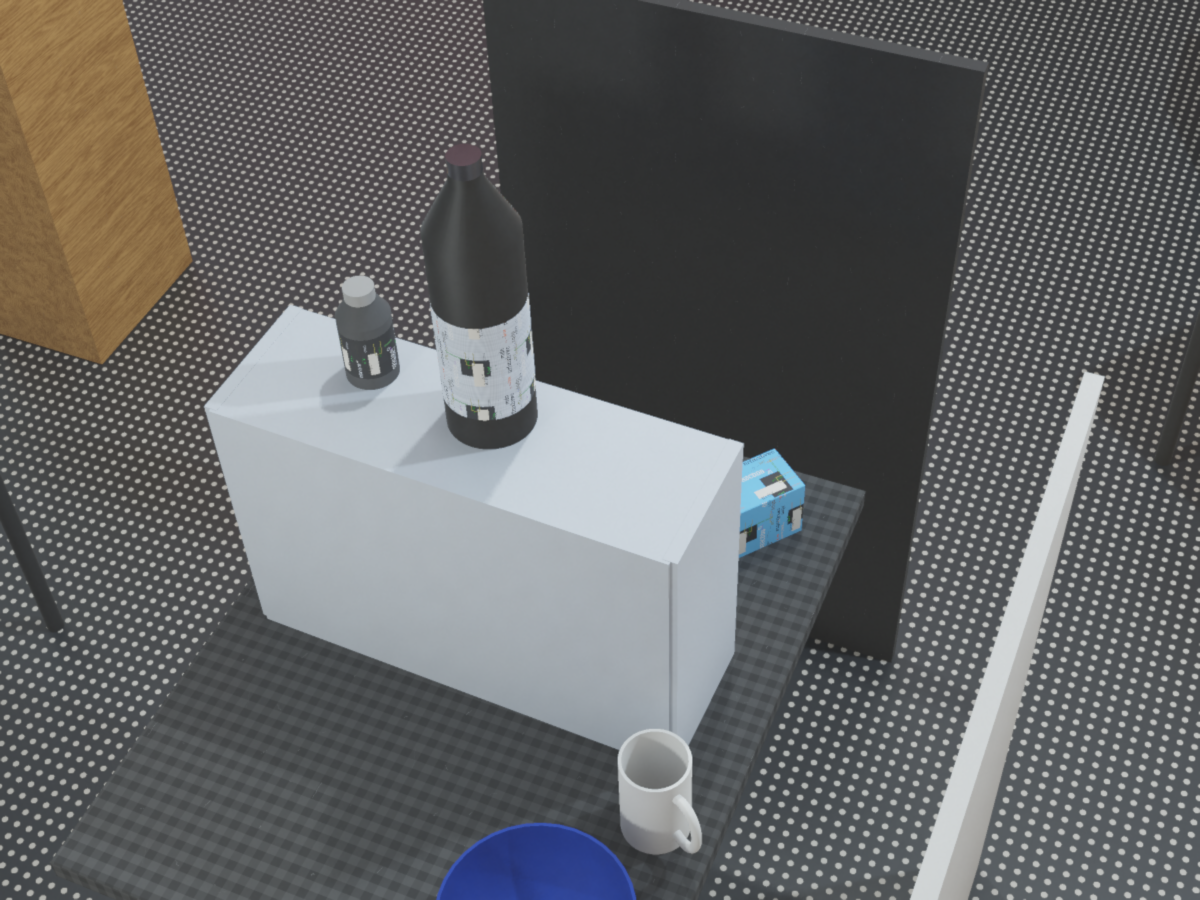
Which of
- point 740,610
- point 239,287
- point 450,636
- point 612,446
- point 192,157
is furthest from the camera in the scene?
point 192,157

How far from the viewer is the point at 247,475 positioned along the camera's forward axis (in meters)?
1.715

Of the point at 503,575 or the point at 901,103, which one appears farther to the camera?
the point at 901,103

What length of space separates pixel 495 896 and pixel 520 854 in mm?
46

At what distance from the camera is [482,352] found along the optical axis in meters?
1.524

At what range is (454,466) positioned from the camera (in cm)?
160.4

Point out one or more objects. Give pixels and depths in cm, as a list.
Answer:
- mug [657,809]: 163.0 cm

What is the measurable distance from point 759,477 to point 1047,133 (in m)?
2.027

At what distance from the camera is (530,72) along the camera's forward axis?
218.0cm

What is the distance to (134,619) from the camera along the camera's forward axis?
9.325 feet

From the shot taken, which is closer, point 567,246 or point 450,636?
point 450,636

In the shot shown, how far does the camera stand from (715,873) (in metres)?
2.492

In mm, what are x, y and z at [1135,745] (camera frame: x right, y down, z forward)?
(816, 450, 2617)

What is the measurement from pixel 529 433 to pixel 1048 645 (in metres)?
1.407

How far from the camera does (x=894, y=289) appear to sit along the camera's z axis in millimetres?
2190

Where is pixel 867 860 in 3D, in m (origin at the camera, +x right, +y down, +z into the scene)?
(0.389, 0.597, 2.499)

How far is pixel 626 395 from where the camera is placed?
100.02 inches

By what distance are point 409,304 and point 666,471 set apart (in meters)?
1.836
